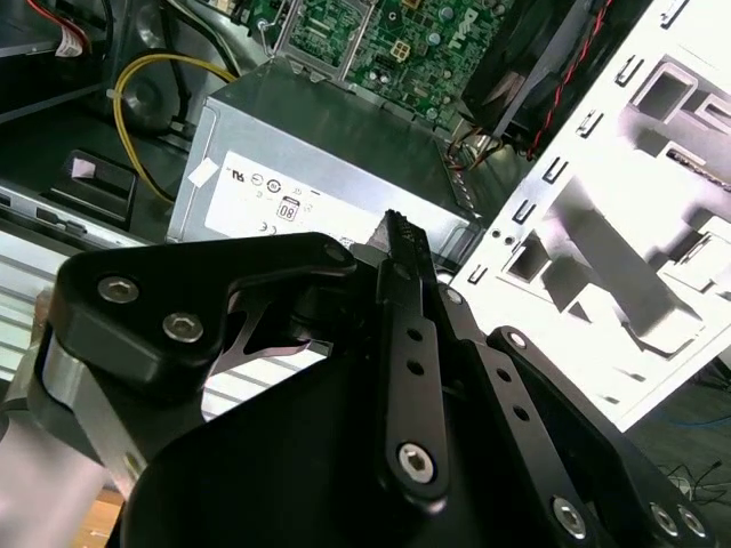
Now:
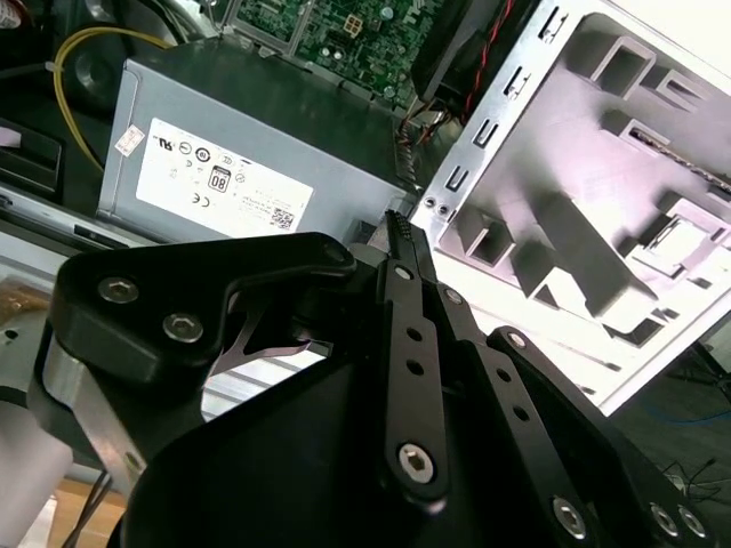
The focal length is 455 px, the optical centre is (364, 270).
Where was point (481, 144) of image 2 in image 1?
[550, 180]
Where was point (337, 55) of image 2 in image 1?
[383, 79]
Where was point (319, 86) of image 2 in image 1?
[362, 107]
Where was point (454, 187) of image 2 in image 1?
[520, 220]
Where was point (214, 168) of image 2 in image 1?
[283, 198]
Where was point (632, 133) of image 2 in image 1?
[669, 154]
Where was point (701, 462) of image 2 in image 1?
[707, 465]
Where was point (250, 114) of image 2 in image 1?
[323, 148]
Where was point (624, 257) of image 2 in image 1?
[656, 273]
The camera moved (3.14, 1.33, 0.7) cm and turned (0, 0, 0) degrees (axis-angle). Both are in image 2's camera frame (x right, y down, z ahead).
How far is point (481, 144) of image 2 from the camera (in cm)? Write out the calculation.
In image 1: (550, 180)
Lens distortion: small
Corrected for the turn = (550, 180) rotated by (0, 0, 0) degrees = (550, 180)
Shift in x = 550 − 481 = 69 px
Pixels from centre = 550 − 364 = 186 px
Depth = (focal length × move right − pixels from centre × move ahead) / shift = (455 × 3.14 − 186 × 0.7) / 69 = (1428.7 − 130.2) / 69 = 1298.5 / 69 = 18.8 cm
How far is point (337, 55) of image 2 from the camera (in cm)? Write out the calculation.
In image 1: (383, 79)
Lens distortion: small
Corrected for the turn = (383, 79) rotated by (0, 0, 0) degrees = (383, 79)
Shift in x = 383 − 337 = 46 px
Pixels from centre = 383 − 364 = 19 px
Depth = (focal length × move right − pixels from centre × move ahead) / shift = (455 × 3.14 − 19 × 0.7) / 46 = (1428.7 − 13.3) / 46 = 1415.4 / 46 = 30.8 cm
